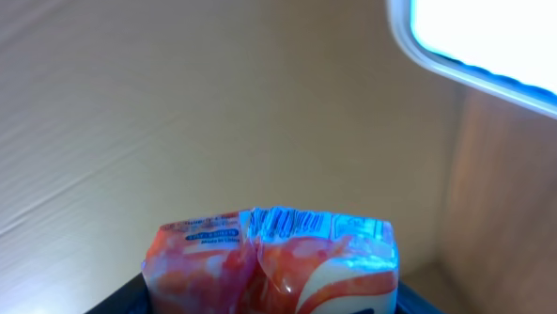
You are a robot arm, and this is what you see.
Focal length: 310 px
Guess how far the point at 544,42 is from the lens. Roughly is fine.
9 cm.
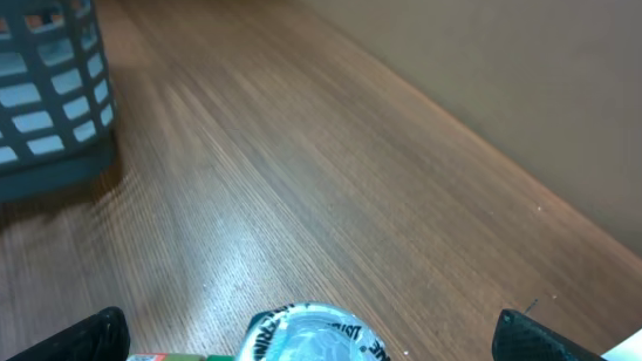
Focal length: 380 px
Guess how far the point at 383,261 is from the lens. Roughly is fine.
30 cm.
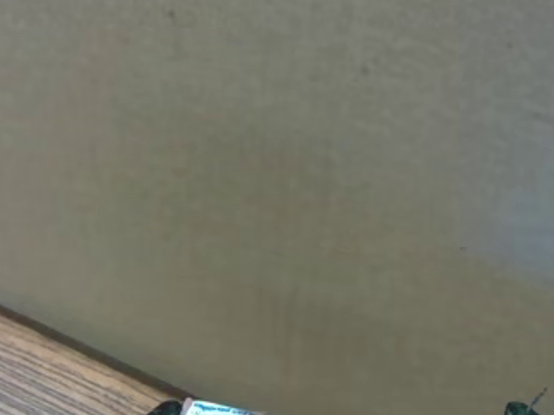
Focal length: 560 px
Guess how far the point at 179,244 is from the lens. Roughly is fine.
19 cm.
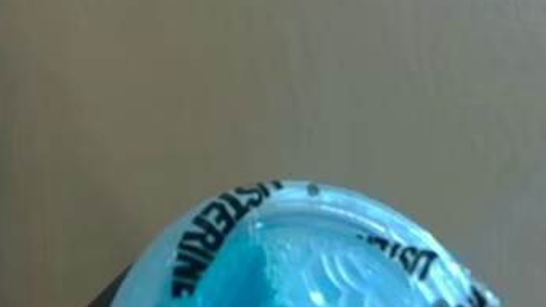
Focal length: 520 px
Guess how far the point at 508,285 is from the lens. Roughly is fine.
23 cm.
